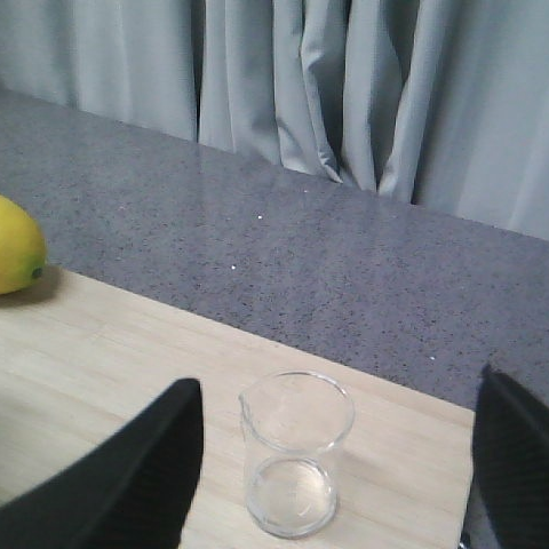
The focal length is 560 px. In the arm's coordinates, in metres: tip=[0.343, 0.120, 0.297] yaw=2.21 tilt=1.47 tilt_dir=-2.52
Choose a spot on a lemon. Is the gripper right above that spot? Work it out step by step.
Lemon: pixel (12, 245)
Where the gripper would land: below the picture
Gap right in the picture ≈ -0.200 m
Gap up in the picture ≈ 0.234 m
Picture right, in the arm's axes = (cos(yaw), sin(yaw)) = (cos(2.21), sin(2.21)) = (-0.597, 0.803)
Picture up, in the arm's axes = (-sin(yaw), cos(yaw)) = (-0.803, -0.597)
Move = gap right × picture right + gap up × picture up = -0.200 × (-0.597, 0.803) + 0.234 × (-0.803, -0.597) = (-0.069, -0.300) m
New position = tip + move = (0.343, 0.120) + (-0.069, -0.300) = (0.274, -0.180) m
Length of the move = √((-0.069)² + (-0.300)²) = 0.308 m
Lined up (within 0.02 m)? 0.308 ≥ 0.02, so no
